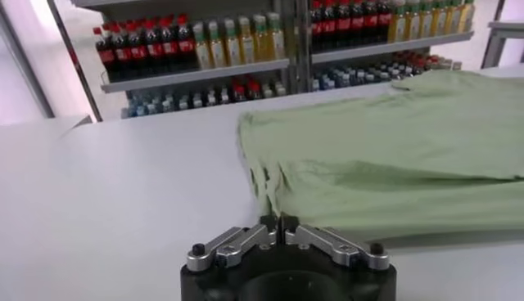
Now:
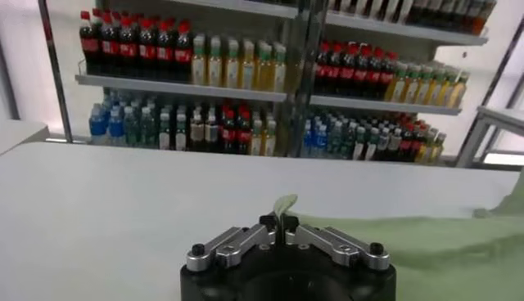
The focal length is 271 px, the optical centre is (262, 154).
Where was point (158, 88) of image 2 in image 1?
[171, 81]
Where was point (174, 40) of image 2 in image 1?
[176, 33]
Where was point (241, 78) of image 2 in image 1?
[243, 54]
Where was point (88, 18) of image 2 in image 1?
[99, 33]
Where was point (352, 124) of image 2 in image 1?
[360, 74]
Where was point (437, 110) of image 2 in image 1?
[447, 38]
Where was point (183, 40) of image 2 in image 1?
[184, 31]
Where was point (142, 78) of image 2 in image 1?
[157, 75]
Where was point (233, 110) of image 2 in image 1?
[243, 86]
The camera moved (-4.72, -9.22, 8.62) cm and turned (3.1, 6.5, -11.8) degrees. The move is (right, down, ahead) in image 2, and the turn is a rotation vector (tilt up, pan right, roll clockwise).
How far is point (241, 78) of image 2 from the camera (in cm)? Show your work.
In image 1: (243, 54)
Lens distortion: small
Corrected for the turn = (243, 54) rotated by (-3.1, -6.5, 11.8) degrees = (232, 64)
Shift in y = 64 - 78 = -14 px
Pixels from centre = 64 - 154 = -90 px
Depth = (focal length * move down - pixels from centre * move ahead) / shift = (271 * (-9.22) - (-90) * 8.62) / (-14) = (-2498.62 - (-775.8)) / (-14) = -1722.82 / (-14) = 123.1 cm
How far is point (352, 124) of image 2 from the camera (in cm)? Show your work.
In image 1: (360, 74)
Lens distortion: small
Corrected for the turn = (360, 74) rotated by (-3.1, -6.5, 11.8) degrees = (338, 110)
Shift in x = 338 - 352 = -14 px
Pixels from centre = 338 - 262 = 76 px
Depth = (focal length * move right - pixels from centre * move ahead) / shift = (271 * (-4.72) - 76 * 8.62) / (-14) = (-1279.12 - 655.12) / (-14) = -1934.24 / (-14) = 138.2 cm
